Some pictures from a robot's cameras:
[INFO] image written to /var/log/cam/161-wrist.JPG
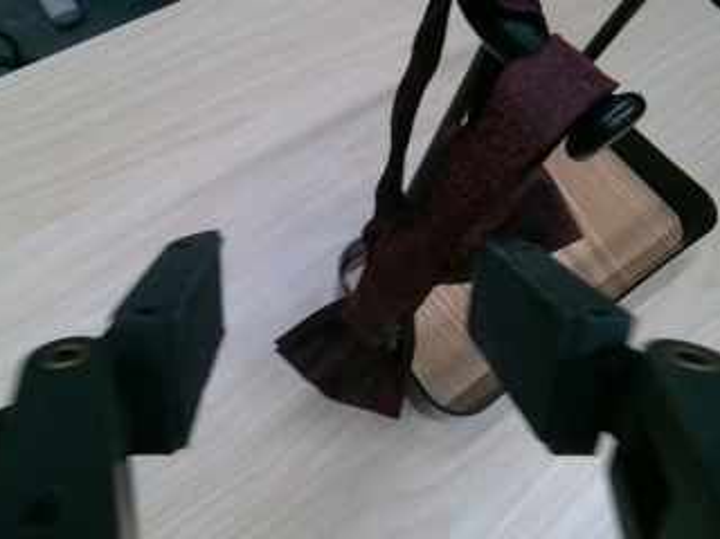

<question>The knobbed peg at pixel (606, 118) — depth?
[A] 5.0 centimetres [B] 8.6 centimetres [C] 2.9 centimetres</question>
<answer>B</answer>
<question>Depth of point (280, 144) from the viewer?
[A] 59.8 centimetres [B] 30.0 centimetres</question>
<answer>B</answer>
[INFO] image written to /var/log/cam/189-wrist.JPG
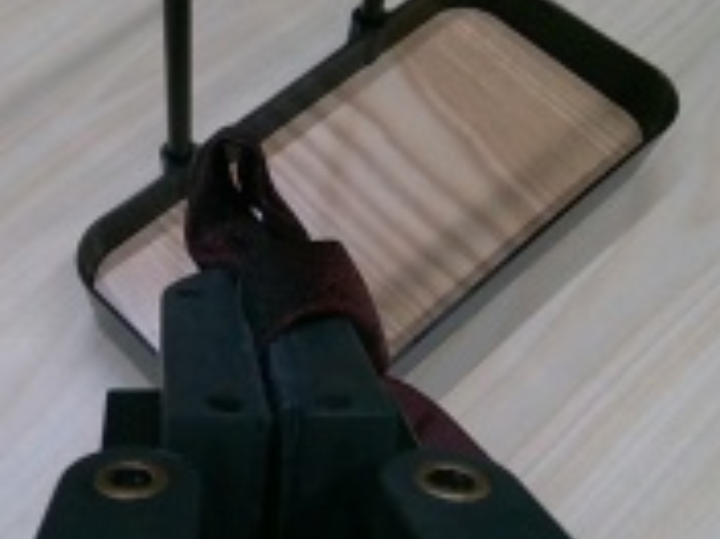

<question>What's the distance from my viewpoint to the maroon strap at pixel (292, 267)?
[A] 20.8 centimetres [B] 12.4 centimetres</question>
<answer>B</answer>
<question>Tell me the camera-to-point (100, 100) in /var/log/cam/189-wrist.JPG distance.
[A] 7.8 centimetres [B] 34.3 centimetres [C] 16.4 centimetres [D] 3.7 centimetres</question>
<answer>B</answer>
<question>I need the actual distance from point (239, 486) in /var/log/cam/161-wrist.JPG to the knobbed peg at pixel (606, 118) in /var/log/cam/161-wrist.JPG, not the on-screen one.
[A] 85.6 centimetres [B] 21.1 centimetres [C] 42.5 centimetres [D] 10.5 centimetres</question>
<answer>B</answer>
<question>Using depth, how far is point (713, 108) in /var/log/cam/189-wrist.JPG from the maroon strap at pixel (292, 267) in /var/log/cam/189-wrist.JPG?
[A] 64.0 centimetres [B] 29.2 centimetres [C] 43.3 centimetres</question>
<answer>B</answer>
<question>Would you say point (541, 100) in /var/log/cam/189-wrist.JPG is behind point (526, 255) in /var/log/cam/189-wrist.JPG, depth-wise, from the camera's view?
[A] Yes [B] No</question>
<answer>A</answer>
